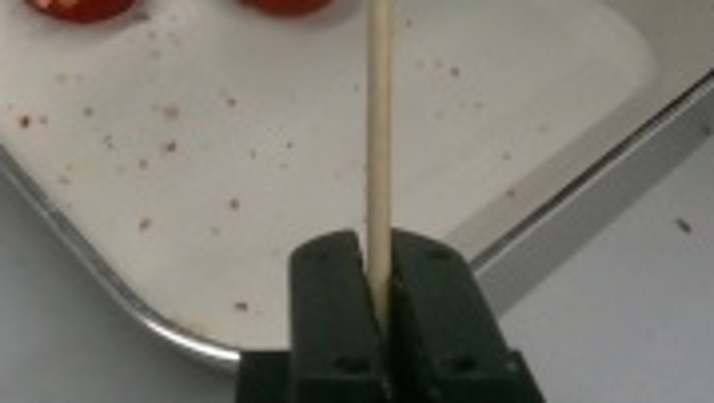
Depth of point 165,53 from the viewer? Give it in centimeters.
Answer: 17.6
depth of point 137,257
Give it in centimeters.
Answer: 14.6
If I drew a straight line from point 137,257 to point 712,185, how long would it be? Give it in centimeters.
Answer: 11.9
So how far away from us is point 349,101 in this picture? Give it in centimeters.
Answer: 17.7
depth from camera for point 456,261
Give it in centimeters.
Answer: 9.2
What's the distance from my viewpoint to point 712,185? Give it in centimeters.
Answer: 18.8
